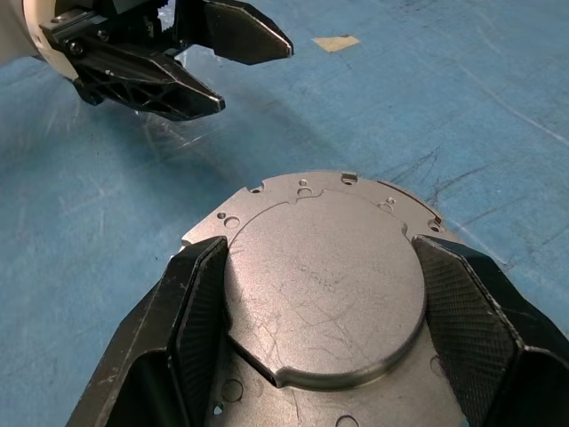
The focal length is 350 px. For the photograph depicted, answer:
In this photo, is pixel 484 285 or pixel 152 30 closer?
pixel 484 285

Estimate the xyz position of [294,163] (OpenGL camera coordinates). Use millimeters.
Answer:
(8, 30, -205)

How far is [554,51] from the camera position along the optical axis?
9.14 inches

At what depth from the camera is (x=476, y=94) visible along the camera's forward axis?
21.8 centimetres

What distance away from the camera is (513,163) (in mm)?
181

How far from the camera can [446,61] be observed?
24.3 centimetres

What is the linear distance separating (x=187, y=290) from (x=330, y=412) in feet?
0.128

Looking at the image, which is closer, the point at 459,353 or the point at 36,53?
the point at 459,353

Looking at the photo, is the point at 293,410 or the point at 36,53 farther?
the point at 36,53

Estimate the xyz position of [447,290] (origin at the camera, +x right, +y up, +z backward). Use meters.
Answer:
(0.038, -0.017, -0.081)

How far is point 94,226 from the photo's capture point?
0.649ft

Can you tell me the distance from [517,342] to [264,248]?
0.062 m

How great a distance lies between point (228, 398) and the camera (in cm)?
7.8

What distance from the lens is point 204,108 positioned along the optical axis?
0.140 metres

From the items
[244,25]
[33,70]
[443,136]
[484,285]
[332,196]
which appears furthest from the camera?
[33,70]

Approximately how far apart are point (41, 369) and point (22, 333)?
0.92 inches

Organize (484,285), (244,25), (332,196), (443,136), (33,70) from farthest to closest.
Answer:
(33,70) → (443,136) → (244,25) → (332,196) → (484,285)

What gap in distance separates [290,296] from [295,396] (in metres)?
0.023

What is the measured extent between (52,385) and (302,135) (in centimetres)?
17.8

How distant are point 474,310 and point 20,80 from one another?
15.05 inches

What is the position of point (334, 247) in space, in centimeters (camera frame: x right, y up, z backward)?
(1.5, -0.9, -9.8)

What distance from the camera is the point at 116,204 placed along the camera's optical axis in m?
0.206

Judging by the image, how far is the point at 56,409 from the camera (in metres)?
0.142
